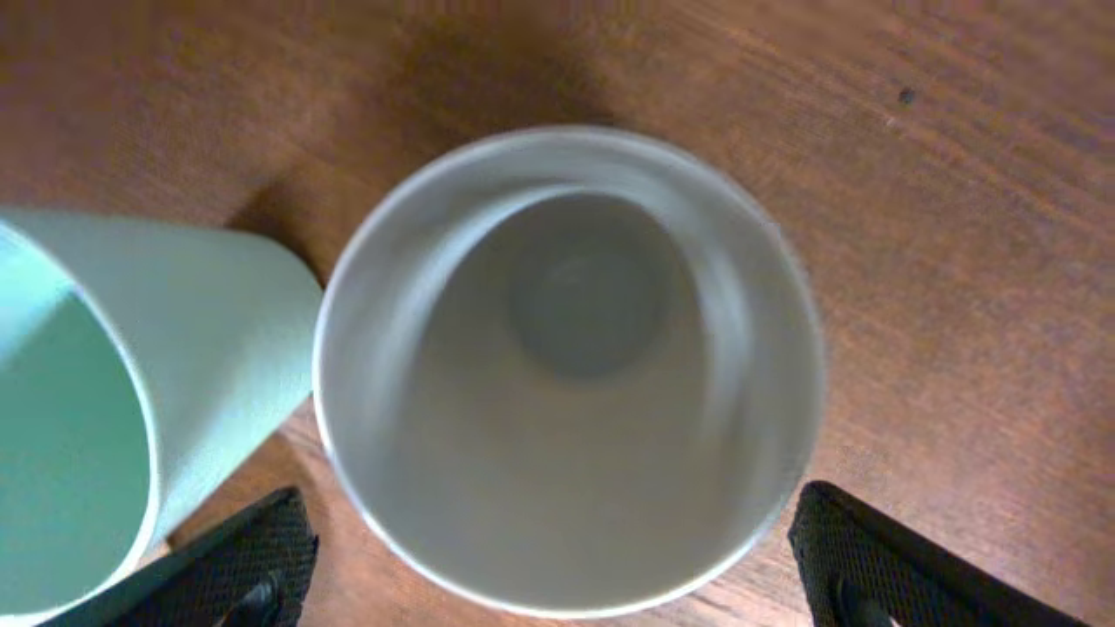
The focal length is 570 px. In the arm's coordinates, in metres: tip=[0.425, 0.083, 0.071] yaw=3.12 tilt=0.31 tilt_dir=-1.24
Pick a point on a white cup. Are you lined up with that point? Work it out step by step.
White cup: at (570, 359)
Where the gripper would land: (581, 399)
Gap right in the picture ~ -0.004 m
Gap up in the picture ~ 0.009 m
Picture right, in the arm's axes = (cos(yaw), sin(yaw)) = (cos(3.12), sin(3.12)) = (-1.000, 0.022)
Picture up, in the arm's axes = (-sin(yaw), cos(yaw)) = (-0.022, -1.000)
Move = gap right * picture right + gap up * picture up = -0.004 * (-1.000, 0.022) + 0.009 * (-0.022, -1.000) = (0.004, -0.009) m
New position = tip + move = (0.425, 0.083) + (0.004, -0.009) = (0.429, 0.074) m
Length of the move = sqrt(0.004**2 + (-0.009)**2) = 0.010 m
Lined up (within 0.02 m)? 0.010 < 0.02, so yes
